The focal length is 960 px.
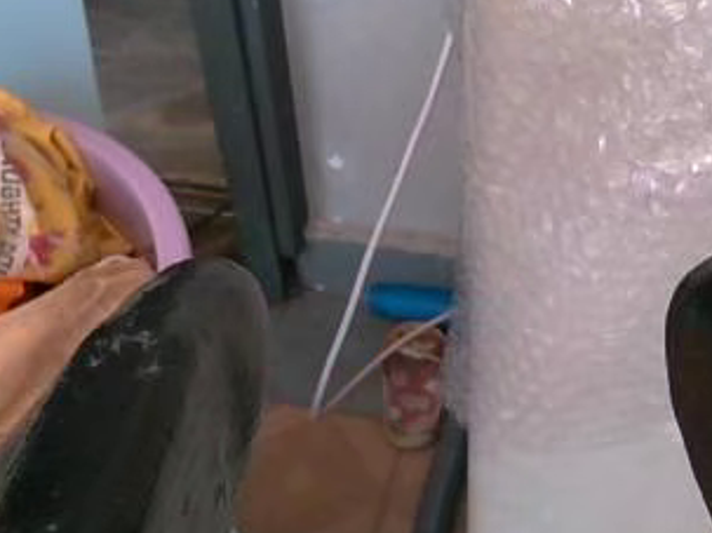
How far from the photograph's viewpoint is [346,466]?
102.4 centimetres

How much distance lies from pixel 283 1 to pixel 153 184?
580 mm

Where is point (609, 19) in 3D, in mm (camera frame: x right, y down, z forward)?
(84, -82, 310)

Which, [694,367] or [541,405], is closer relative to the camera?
[694,367]

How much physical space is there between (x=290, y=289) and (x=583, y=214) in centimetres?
83.1

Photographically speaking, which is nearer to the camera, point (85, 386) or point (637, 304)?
point (85, 386)

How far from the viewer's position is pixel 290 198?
109.5 centimetres

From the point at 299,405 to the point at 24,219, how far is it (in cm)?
68.2

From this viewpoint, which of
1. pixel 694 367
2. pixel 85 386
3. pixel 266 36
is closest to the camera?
pixel 85 386

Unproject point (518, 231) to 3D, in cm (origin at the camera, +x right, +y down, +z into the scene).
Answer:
(6.7, -1.5, 38.9)

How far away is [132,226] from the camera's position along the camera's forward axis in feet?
1.565

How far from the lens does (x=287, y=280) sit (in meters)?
1.160

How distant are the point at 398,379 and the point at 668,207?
739 millimetres

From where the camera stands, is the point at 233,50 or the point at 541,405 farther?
the point at 233,50

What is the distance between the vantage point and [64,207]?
45.6 cm

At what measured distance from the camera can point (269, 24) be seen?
98.1 cm

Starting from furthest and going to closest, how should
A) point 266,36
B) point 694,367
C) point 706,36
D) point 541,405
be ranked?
point 266,36 > point 541,405 > point 706,36 > point 694,367

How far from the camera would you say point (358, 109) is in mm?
1036

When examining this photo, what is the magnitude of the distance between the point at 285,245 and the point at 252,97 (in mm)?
191

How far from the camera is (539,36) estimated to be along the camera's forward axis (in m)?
0.329

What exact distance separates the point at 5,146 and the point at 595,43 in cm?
27.8

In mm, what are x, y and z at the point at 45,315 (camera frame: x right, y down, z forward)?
(-116, 18, 365)

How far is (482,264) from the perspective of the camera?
0.421m
